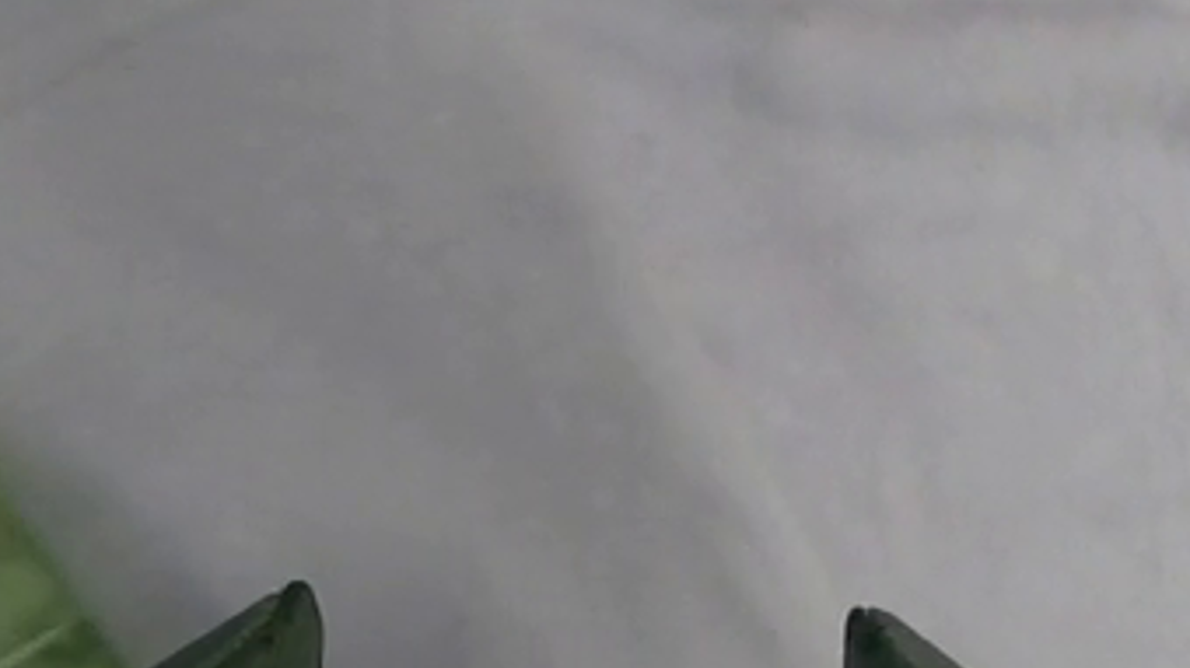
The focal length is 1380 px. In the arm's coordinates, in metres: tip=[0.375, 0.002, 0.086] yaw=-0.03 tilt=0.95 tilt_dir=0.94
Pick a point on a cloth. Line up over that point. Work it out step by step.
Cloth: at (663, 166)
Where the gripper would land: (299, 531)
Gap right in the picture: about 0.066 m
Gap up in the picture: about 0.056 m
Picture right, in the arm's axes = (cos(yaw), sin(yaw)) = (cos(-0.03), sin(-0.03)) = (1.000, -0.030)
Picture up, in the arm's axes = (-sin(yaw), cos(yaw)) = (0.030, 1.000)
Move = gap right * picture right + gap up * picture up = 0.066 * (1.000, -0.030) + 0.056 * (0.030, 1.000) = (0.068, 0.054) m
Target = tip + move = (0.375, 0.002) + (0.068, 0.054) = (0.443, 0.056) m
Length of the move = sqrt(0.068^2 + 0.054^2) = 0.087 m
Lined up before the move (within 0.02 m)? 0.087 >= 0.02, so no
